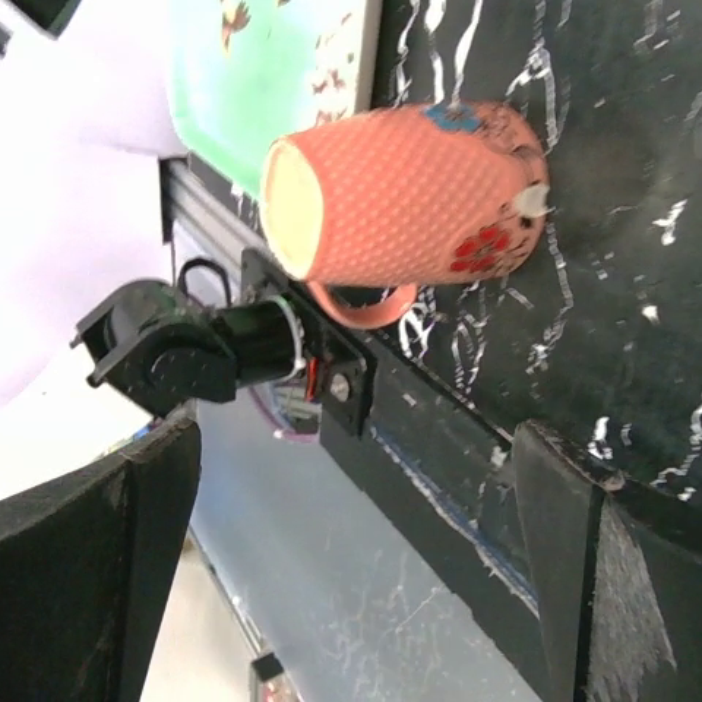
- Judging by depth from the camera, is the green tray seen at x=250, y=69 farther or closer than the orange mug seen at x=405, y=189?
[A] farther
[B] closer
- A
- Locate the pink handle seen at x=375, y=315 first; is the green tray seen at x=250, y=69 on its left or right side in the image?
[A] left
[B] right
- A
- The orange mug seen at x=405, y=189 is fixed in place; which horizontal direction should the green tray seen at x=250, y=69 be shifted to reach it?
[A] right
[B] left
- A
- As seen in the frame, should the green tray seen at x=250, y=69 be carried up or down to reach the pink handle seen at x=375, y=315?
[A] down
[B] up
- A
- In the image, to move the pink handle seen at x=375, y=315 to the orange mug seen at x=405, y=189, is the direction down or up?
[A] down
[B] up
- B
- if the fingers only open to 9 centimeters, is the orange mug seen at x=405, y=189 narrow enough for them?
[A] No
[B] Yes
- B
